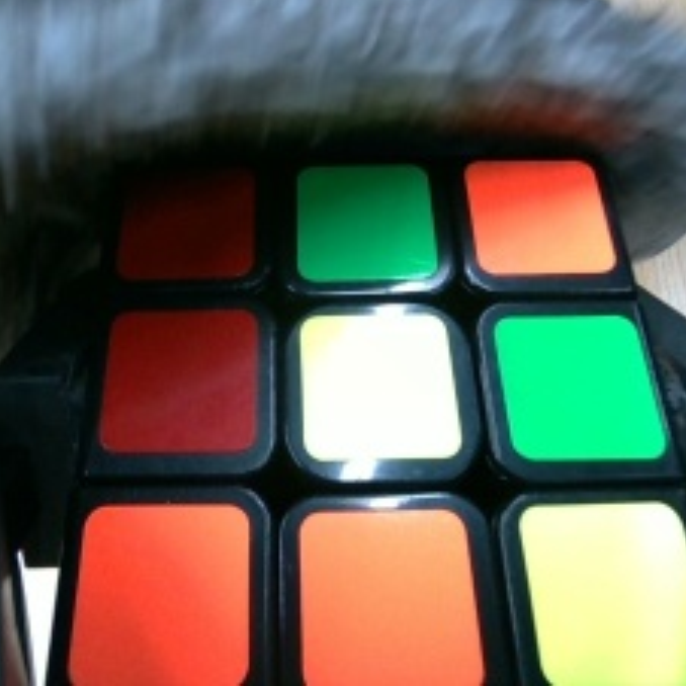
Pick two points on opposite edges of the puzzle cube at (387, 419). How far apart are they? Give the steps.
Actual size ~ 6.3 cm
Edge pixels: (81, 423), (666, 417)
Size in the image = sqrt((666 - 81)**2 + (423 - 417)**2) = 585 px
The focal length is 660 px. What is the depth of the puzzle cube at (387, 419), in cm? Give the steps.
Depth = focal length * actual size / size in the image = 660 * 6.3 / 585 = 7.1 cm
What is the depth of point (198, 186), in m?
0.083
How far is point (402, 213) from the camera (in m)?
0.081
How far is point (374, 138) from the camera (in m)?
0.083
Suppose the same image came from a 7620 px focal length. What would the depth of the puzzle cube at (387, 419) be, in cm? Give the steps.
Depth = focal length * actual size / size in the image = 7620 * 6.3 / 585 = 82.1 cm
